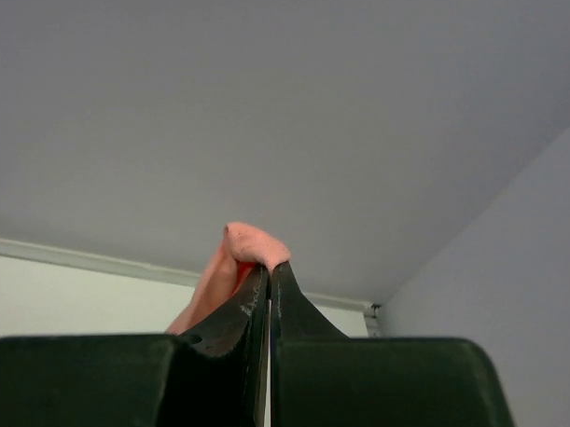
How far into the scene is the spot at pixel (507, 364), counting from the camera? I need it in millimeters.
Roughly 570 mm.
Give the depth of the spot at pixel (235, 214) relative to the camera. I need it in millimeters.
Roughly 673 mm.
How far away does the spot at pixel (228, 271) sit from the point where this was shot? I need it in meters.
Roughly 0.153 m.
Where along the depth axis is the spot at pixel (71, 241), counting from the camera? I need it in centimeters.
Roughly 70.2 cm.
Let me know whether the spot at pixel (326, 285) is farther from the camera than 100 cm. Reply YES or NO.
NO.
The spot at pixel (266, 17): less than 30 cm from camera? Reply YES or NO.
NO.
